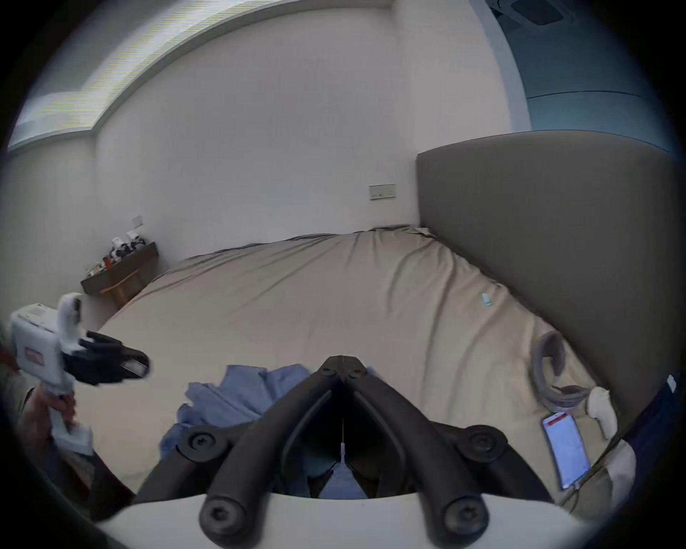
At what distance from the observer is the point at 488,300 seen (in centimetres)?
51.9

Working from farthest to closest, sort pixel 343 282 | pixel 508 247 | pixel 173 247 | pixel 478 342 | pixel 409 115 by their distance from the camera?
pixel 173 247 > pixel 409 115 > pixel 343 282 > pixel 508 247 > pixel 478 342

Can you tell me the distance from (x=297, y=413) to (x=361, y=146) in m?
1.398

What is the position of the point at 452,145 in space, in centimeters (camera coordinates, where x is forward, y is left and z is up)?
(70.6, -49.2, 58.1)

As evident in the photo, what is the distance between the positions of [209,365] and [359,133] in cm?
140.5

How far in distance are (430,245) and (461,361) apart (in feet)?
2.475

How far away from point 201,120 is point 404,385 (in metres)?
1.865

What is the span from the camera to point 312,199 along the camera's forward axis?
4.230 ft

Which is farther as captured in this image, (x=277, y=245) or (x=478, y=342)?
(x=277, y=245)

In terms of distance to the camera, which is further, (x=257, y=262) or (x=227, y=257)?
(x=227, y=257)

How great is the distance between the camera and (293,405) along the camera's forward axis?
6.7 cm

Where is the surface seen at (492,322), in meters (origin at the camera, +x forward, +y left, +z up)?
(0.436, -0.396, -0.126)

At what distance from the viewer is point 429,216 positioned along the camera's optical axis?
1.146 m

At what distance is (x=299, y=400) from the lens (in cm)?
7.0

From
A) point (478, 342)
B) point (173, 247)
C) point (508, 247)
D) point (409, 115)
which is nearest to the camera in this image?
point (478, 342)

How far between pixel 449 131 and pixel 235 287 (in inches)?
57.29

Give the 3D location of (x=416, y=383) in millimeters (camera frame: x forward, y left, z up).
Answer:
(343, -143, -211)

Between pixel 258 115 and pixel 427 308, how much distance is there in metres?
1.478

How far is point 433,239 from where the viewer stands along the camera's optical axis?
1.086 meters

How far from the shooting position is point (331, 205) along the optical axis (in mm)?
1312

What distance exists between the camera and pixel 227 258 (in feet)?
3.937

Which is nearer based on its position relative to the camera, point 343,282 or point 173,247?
point 343,282

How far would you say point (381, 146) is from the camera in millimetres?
1140
